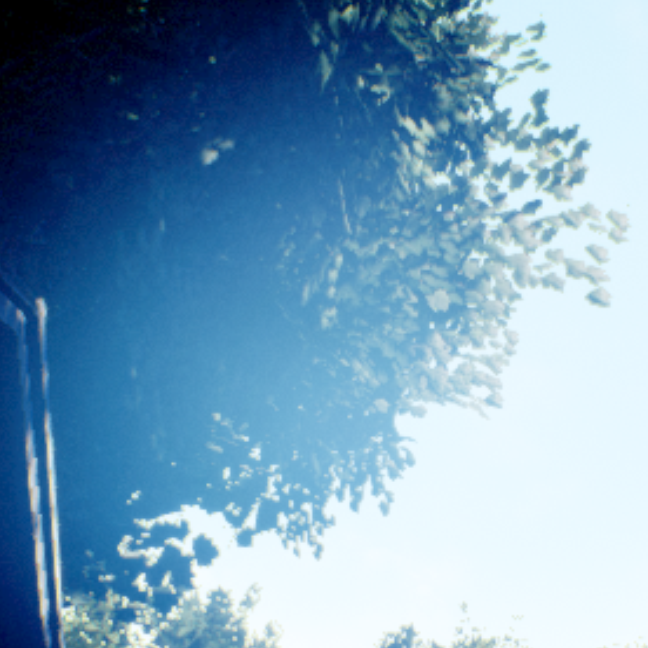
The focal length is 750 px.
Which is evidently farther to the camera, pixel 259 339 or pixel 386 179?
pixel 259 339

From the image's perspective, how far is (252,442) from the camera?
19.7 metres

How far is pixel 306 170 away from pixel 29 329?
856 cm

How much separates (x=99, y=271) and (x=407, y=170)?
18.0 ft

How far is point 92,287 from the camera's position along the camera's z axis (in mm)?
13701

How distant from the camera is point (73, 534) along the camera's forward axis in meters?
19.8

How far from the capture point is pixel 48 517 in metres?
5.92

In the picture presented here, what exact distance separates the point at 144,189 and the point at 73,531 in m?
9.35

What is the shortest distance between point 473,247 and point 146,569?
11.3m

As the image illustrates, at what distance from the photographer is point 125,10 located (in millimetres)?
11822

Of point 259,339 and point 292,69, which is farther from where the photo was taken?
point 259,339

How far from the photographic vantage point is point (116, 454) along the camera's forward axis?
15.0 metres

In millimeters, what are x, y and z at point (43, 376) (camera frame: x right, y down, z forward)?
(-1733, 379, 5114)

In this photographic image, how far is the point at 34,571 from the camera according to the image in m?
6.12

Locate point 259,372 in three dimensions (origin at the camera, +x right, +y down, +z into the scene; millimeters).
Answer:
(-774, 681, 10027)

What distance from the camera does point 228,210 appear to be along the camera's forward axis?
9.08 metres

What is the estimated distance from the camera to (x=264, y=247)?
9689 millimetres

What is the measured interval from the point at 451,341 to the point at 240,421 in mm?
6011

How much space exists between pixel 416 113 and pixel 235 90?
3307mm

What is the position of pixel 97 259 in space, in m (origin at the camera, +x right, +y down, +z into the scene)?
(-3.51, -0.92, 13.14)
